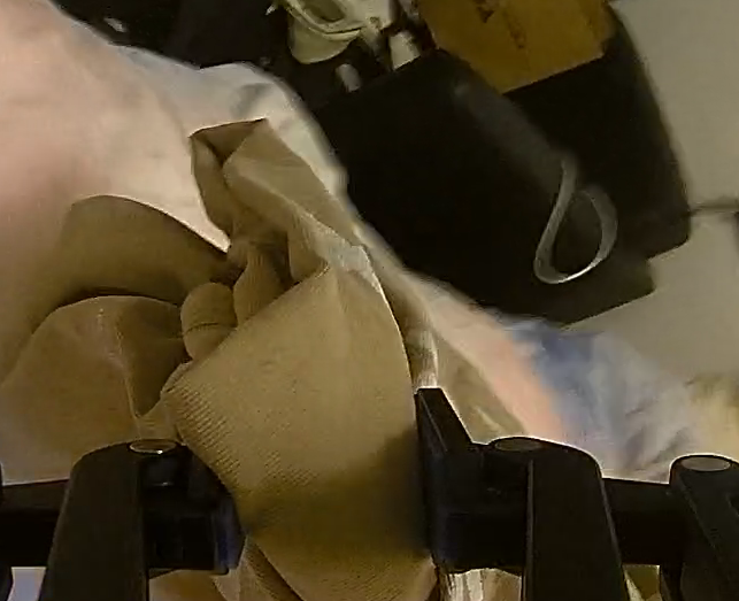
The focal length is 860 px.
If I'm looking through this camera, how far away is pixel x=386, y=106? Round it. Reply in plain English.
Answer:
The scene depth at pixel x=386, y=106 is 97cm.
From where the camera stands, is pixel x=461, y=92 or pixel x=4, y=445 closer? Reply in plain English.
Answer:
Of pixel x=4, y=445 and pixel x=461, y=92, the one nearer the lens is pixel x=4, y=445.
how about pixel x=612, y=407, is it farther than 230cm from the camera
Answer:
No.
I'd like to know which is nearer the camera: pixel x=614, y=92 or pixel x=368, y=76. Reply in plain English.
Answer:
Of pixel x=614, y=92 and pixel x=368, y=76, the camera is closer to pixel x=368, y=76.
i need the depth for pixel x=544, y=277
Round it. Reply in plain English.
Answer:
Measured from the camera, pixel x=544, y=277 is 117cm away.
